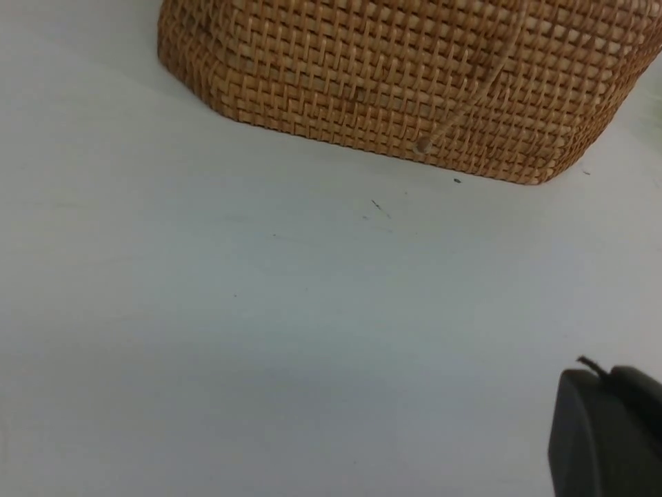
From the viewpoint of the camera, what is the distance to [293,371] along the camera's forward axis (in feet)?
0.716

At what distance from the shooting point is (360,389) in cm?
22.1

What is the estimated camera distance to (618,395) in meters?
0.098

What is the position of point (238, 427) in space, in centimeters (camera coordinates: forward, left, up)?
(19.8, 2.9, -5.7)

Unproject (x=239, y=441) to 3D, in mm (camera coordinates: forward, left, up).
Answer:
(195, 28, -60)

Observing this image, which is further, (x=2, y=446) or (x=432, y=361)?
(x=432, y=361)

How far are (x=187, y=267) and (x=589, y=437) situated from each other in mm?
173

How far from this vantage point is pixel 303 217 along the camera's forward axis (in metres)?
0.276

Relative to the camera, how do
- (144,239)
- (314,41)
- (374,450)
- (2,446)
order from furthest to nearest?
(314,41) → (144,239) → (374,450) → (2,446)

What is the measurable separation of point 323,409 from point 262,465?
2.9 centimetres

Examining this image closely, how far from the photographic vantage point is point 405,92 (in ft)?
1.000

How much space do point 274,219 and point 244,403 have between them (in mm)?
91

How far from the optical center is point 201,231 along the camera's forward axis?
0.252 meters

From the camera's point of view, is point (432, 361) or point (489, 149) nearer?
point (432, 361)

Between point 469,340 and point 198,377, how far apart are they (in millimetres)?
111

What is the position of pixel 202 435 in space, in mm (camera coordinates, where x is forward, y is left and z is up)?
(193, 39, -57)

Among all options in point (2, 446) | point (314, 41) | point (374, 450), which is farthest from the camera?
point (314, 41)

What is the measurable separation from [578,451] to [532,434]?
140mm

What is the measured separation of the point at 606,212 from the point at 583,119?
0.224ft

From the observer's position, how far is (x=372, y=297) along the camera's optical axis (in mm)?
255

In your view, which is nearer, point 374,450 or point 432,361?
point 374,450

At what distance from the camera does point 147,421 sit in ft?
0.627

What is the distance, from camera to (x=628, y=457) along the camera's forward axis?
8.1cm
